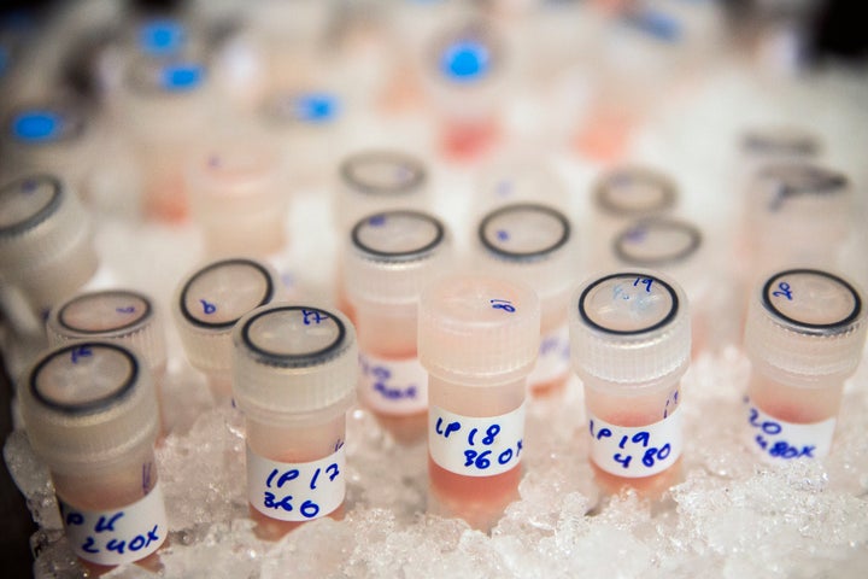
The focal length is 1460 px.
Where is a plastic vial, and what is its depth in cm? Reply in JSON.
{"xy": [476, 391], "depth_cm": 15.6}
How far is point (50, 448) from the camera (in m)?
0.145
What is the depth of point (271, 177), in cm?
19.2
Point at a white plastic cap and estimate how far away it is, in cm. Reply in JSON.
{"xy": [88, 404], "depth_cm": 14.3}
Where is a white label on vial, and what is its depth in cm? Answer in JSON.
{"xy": [117, 530], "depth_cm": 15.1}
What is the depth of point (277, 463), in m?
0.153
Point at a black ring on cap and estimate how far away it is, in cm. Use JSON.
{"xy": [92, 403], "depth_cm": 14.4}
